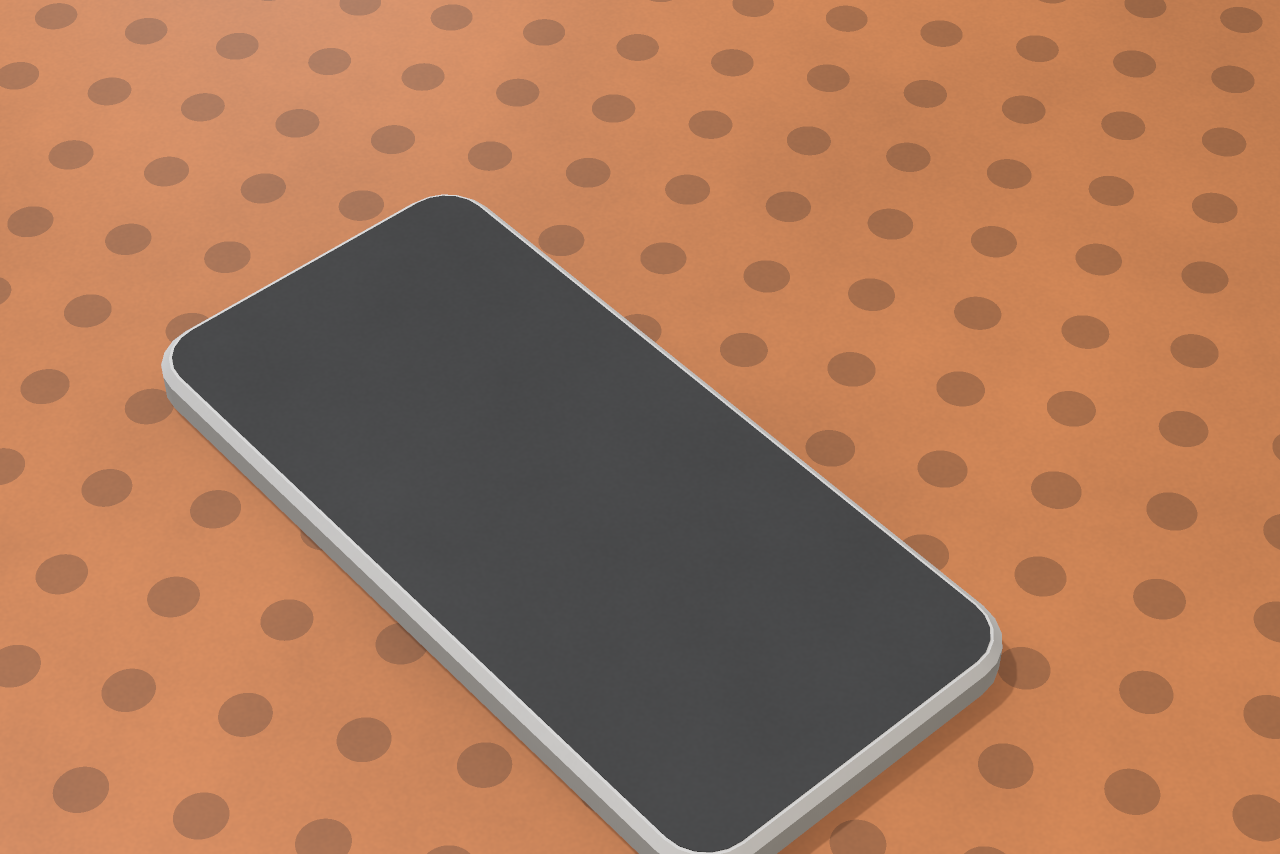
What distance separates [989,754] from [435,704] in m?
0.086

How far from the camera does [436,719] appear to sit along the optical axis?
396 mm

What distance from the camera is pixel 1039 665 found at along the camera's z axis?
1.324ft

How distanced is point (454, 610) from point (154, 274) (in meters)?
0.104

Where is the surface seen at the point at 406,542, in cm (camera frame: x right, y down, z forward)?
(-3.8, 1.9, 40.9)

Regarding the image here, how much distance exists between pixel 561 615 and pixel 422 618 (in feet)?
0.072

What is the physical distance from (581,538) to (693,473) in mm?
23

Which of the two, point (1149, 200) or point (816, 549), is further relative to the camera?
point (1149, 200)

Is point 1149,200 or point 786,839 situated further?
point 1149,200

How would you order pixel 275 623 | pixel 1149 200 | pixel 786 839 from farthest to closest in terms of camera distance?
1. pixel 1149 200
2. pixel 275 623
3. pixel 786 839

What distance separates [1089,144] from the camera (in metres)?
0.489

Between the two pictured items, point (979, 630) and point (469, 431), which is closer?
point (979, 630)

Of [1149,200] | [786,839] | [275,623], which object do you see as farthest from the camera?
[1149,200]

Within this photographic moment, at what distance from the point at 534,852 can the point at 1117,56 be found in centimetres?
21.8

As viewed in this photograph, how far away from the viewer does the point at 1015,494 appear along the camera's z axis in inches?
16.85

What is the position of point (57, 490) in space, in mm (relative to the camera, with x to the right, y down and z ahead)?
(-98, 11, 428)

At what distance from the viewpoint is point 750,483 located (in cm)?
41.8

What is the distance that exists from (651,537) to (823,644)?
0.034 metres

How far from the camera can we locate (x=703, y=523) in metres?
0.412

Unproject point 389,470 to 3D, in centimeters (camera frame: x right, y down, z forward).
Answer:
(-4.1, 0.7, 42.0)

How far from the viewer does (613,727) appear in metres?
0.385

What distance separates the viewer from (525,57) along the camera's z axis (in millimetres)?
506

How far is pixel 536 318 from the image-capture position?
444mm
